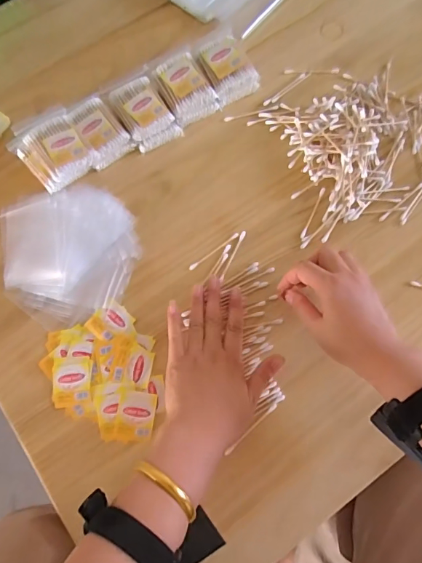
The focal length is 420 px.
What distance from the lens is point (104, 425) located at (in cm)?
44.5

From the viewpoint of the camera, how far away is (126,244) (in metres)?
0.494

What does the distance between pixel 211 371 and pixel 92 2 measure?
541mm

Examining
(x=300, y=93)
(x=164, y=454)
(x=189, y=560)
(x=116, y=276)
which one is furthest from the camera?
(x=300, y=93)

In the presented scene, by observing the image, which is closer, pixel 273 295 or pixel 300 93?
pixel 273 295

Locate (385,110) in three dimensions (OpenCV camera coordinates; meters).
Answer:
(0.222, -0.217, 0.536)

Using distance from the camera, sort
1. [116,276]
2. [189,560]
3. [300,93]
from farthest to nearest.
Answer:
[300,93] → [116,276] → [189,560]

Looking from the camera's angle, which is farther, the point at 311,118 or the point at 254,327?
the point at 311,118

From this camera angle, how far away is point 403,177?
514mm

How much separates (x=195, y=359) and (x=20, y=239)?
250mm

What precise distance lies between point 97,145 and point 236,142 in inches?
6.68

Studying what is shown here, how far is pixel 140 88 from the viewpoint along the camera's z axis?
51.9 centimetres

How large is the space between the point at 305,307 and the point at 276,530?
22.1 centimetres

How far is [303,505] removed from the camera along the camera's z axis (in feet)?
1.381

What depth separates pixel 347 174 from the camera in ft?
1.603

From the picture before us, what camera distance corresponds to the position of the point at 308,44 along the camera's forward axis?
0.570 metres

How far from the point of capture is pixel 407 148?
1.700 feet

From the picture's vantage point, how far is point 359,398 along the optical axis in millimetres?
444

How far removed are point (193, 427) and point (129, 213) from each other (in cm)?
26.0

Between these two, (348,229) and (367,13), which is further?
(367,13)

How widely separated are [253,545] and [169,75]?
53.2cm

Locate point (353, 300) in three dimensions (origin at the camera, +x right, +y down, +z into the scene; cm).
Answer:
(13.1, 1.8, 38.7)

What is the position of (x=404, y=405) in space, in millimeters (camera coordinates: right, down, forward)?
(154, 99, 337)
